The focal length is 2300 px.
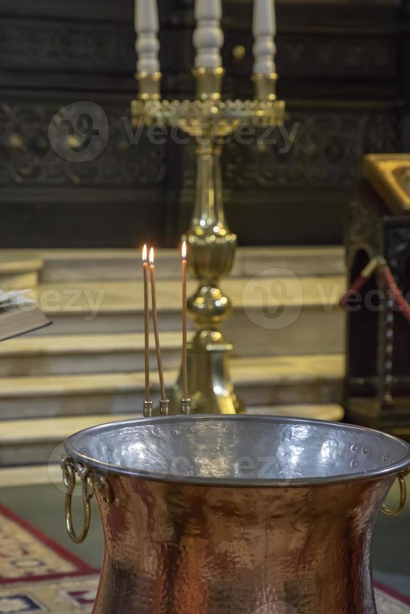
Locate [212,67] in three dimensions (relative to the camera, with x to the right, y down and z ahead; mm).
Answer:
(30, -933, 8985)

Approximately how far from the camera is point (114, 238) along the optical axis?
15299mm

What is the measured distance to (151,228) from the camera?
50.6 feet

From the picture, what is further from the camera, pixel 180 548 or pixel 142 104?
pixel 142 104

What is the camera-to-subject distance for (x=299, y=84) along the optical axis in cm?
1557

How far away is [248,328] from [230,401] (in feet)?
10.6

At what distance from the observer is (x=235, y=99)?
50.2 ft

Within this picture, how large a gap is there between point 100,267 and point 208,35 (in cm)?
510

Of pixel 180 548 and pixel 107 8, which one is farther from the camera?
pixel 107 8

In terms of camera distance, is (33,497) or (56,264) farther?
(56,264)

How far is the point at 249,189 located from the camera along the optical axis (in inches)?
614

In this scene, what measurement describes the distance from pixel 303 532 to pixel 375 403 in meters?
7.89

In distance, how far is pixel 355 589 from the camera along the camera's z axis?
316cm

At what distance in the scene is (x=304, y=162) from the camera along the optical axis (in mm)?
15796

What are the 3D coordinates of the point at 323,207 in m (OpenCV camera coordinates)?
(0.82, -0.69, 15.82)

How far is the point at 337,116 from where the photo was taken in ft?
51.9

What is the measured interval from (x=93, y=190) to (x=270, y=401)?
4123mm

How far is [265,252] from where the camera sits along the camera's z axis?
14.3m

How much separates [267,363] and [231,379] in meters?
1.02

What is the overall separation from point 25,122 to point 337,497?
12.0 meters

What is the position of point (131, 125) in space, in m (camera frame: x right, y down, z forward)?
(-0.48, -1.19, 15.13)

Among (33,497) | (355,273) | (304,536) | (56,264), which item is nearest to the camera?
(304,536)

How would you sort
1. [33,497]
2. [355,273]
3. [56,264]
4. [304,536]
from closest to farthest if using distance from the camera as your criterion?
[304,536] < [33,497] < [355,273] < [56,264]
